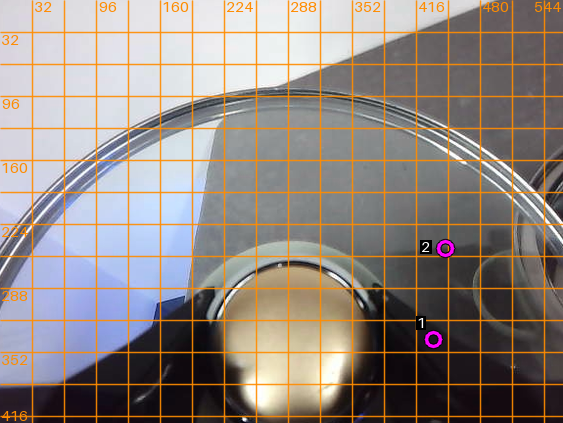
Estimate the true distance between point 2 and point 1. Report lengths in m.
0.431 meters
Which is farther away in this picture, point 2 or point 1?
point 2
